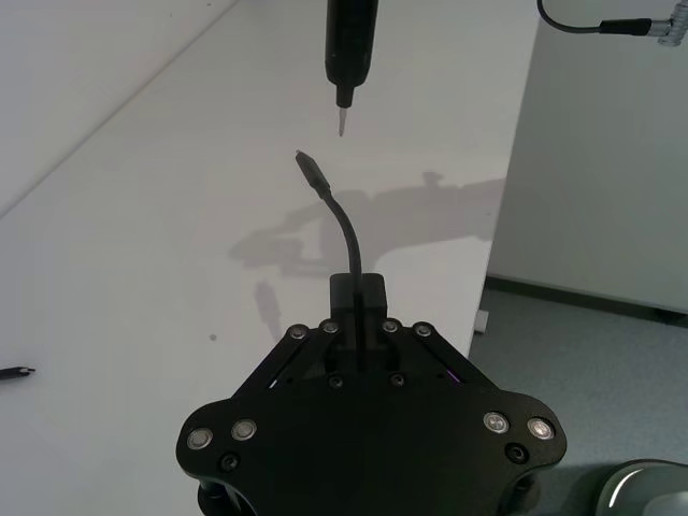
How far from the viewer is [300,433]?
3.89 inches

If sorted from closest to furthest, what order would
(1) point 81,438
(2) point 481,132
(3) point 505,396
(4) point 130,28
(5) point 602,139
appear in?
1. (3) point 505,396
2. (1) point 81,438
3. (2) point 481,132
4. (4) point 130,28
5. (5) point 602,139

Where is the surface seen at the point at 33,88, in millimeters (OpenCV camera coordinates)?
(-383, -212, 519)

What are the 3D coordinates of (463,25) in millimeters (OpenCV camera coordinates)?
(161, -313, 560)

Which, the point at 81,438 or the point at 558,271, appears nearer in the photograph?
the point at 81,438

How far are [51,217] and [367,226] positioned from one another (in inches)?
14.34

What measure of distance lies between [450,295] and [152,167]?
0.372m

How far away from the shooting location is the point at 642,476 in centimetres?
92.6

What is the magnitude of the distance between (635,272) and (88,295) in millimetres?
1321

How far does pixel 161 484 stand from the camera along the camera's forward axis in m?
0.269

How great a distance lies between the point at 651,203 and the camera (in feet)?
3.336

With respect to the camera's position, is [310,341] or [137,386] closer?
[310,341]

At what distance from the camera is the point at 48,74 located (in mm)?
533

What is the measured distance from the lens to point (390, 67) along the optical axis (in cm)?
52.7

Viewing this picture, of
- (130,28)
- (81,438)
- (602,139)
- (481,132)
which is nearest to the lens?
(81,438)

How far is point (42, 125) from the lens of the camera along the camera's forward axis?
0.537 meters

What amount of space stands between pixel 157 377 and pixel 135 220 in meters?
0.188

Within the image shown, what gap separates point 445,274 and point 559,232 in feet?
3.332

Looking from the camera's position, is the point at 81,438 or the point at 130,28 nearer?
the point at 81,438

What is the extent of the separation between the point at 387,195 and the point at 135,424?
0.881 feet

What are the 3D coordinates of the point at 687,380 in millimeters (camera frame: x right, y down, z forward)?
(966, 337, 1174)

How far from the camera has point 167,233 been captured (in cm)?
40.7

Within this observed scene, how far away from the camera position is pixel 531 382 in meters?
1.218
